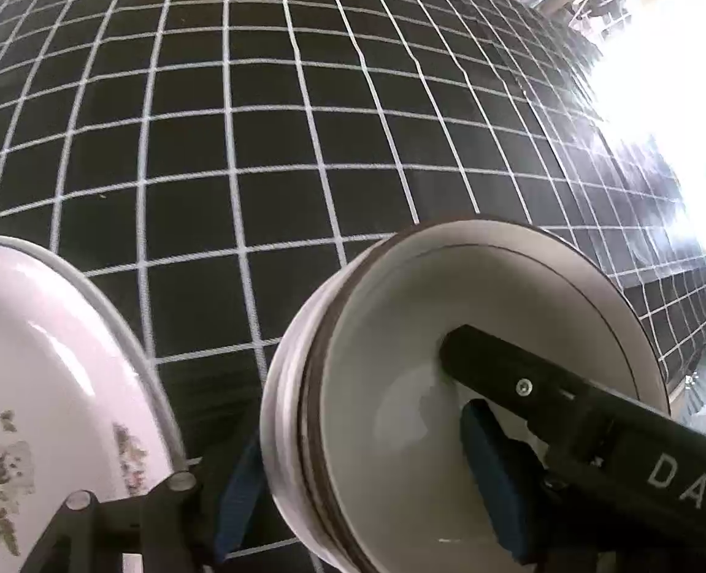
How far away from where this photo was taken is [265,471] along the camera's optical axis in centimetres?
9.2

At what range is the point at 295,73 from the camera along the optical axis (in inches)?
8.20

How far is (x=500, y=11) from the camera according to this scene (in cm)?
37.0

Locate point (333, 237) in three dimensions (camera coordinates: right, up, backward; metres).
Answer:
(-0.009, 0.023, -0.180)

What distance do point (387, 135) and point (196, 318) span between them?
15.1cm

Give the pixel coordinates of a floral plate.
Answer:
[3, 423]

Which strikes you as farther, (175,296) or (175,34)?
(175,34)

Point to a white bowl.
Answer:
[421,399]

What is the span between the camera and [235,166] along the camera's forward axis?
17.4 cm

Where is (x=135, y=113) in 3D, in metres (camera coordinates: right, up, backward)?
(-0.118, 0.095, -0.164)

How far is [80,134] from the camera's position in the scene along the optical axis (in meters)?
0.15

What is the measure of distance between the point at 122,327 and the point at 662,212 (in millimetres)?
561

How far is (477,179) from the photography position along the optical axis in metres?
0.23

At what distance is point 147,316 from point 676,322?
1.546 feet

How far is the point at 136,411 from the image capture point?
4.50 inches

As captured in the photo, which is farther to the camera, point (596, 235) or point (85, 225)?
point (596, 235)

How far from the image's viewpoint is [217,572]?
0.11 meters

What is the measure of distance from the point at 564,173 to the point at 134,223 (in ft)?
1.05

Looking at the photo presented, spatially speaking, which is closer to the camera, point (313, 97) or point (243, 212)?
point (243, 212)
